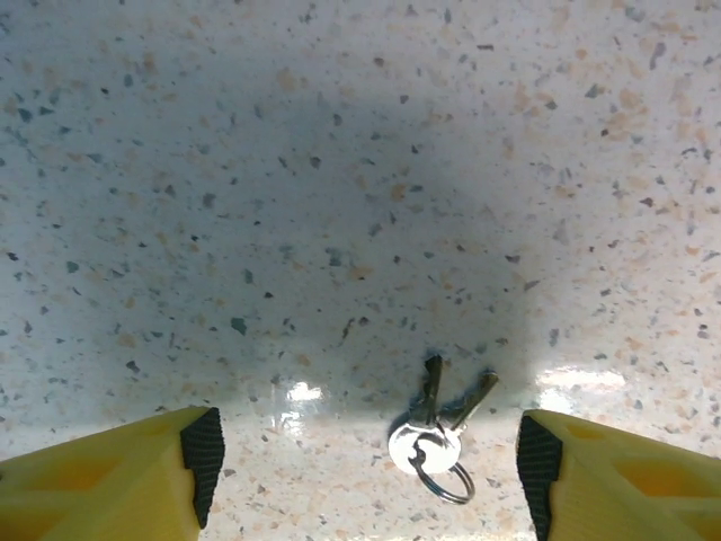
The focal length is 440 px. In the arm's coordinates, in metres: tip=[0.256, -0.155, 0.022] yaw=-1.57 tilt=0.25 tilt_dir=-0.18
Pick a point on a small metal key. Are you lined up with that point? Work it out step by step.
Small metal key: at (434, 419)
Going straight down, the gripper lands at: (364, 400)
Error right in the picture ≈ 0.017 m
Error up in the picture ≈ -0.005 m
Picture right, in the arm's axes = (cos(yaw), sin(yaw)) = (cos(-1.57), sin(-1.57)) = (0.001, -1.000)
Picture up, in the arm's axes = (-sin(yaw), cos(yaw)) = (1.000, 0.001)
Move = error right · picture right + error up · picture up = 0.017 · (0.001, -1.000) + (-0.005) · (1.000, 0.001) = (-0.005, -0.017) m
New position = tip + move = (0.256, -0.155) + (-0.005, -0.017) = (0.251, -0.172) m
Distance to move = √((-0.005)² + (-0.017)²) = 0.018 m
Lined up (within 0.02 m)? 0.018 < 0.02, so yes
